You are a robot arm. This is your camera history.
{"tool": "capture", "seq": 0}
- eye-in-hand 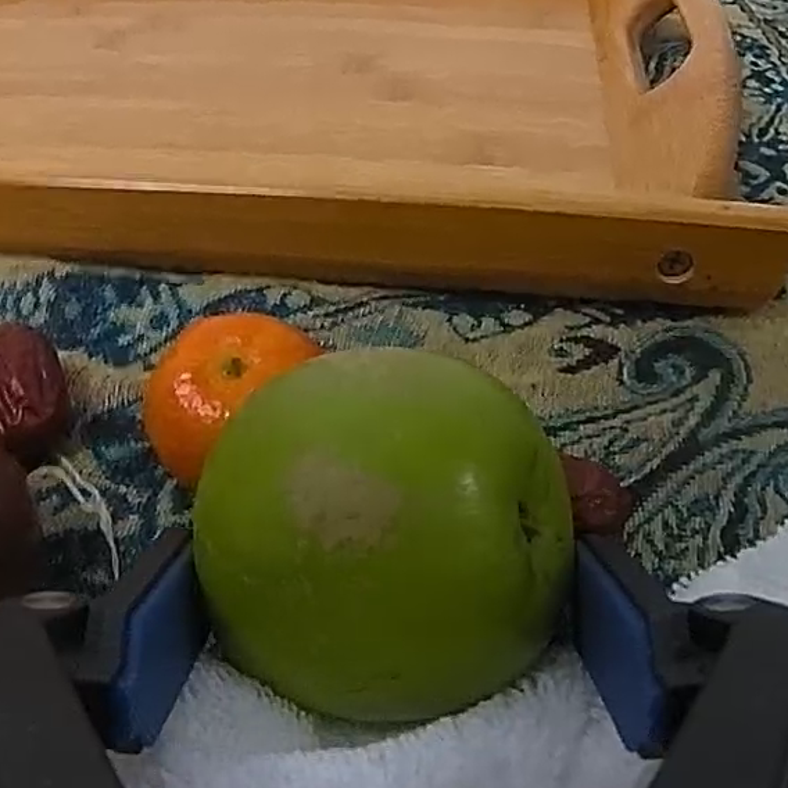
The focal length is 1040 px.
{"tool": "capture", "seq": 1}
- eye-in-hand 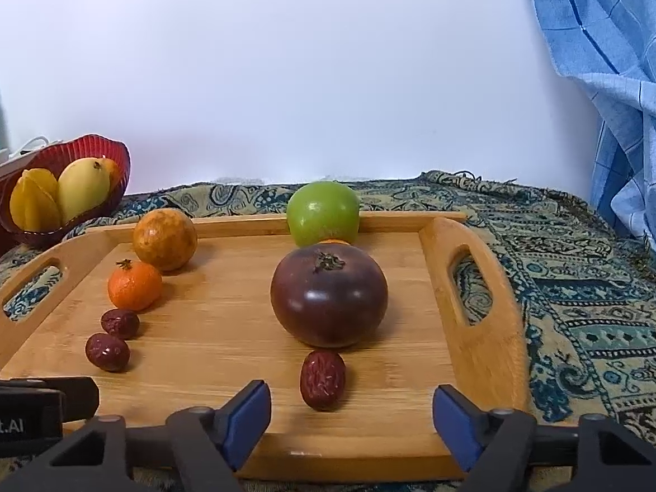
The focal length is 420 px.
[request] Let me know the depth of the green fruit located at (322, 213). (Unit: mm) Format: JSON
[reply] {"result_mm": 301}
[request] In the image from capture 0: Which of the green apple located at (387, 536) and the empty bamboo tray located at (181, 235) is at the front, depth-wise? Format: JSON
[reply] {"result": "green apple"}
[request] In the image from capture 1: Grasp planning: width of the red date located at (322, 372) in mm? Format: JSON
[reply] {"result_mm": 22}
